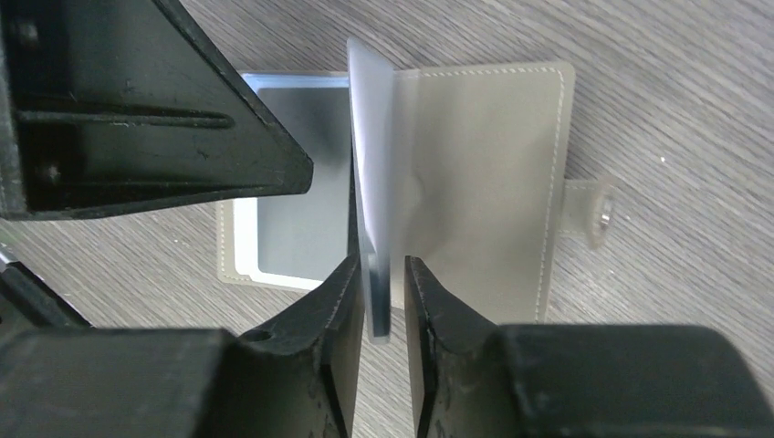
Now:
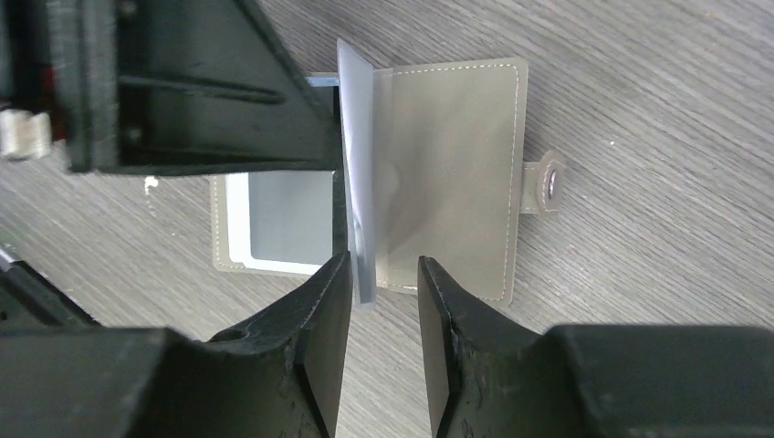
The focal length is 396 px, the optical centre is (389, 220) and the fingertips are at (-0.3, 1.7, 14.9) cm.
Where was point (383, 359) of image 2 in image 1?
[397, 382]
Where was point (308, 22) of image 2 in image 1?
[326, 16]
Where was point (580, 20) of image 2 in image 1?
[632, 20]
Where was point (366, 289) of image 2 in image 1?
[379, 315]
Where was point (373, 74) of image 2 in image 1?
[393, 76]
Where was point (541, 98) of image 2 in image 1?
[584, 106]
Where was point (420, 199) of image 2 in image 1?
[444, 215]
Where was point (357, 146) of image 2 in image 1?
[371, 155]
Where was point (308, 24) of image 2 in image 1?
[327, 18]
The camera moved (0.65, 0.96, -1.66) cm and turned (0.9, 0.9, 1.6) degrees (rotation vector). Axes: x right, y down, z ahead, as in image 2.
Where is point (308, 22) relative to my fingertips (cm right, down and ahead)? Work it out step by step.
Same point in image 1: (326, 16)
Lens distortion: small
Without the rotation = (326, 16) rotated by (-0.9, -0.9, -1.6) degrees = (315, 25)
Disparity in x = 315 - 308 = 7 px, too small to triangulate
Depth ~ 19.4 cm
Right of the camera = (x - centre x) * depth / focal length = (308 - 389) * 19.4 / 396 = -4.0 cm
Down from the camera = (y - centre y) * depth / focal length = (22 - 220) * 19.4 / 396 = -9.7 cm
Offset = (right, down, depth) - fingertips = (-4.0, -9.7, 19.4) - (-0.3, 1.7, 14.9) = (-3.7, -11.4, 4.5) cm
Between the fingers? no
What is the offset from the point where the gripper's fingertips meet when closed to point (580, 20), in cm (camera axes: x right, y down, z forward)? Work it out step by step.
Same point in image 1: (632, 20)
Lens distortion: small
Without the rotation = (632, 20) rotated by (-0.9, -0.9, -1.6) degrees = (616, 23)
Disparity in x = 616 - 580 = 36 px
Pixels from centre = 616 - 389 = 227 px
Depth = (focal length * move right - pixels from centre * move ahead) / disparity = (396 * 0.65 - 227 * (-1.66)) / 36 = (257.4 - (-376.82)) / 36 = 634.22 / 36 = 17.6 cm
Right of the camera ~ 8.6 cm
Down from the camera ~ -9.0 cm
Offset = (right, down, depth) - fingertips = (8.6, -9.0, 17.6) - (-0.3, 1.7, 14.9) = (8.9, -10.7, 2.7) cm
Between the fingers? no
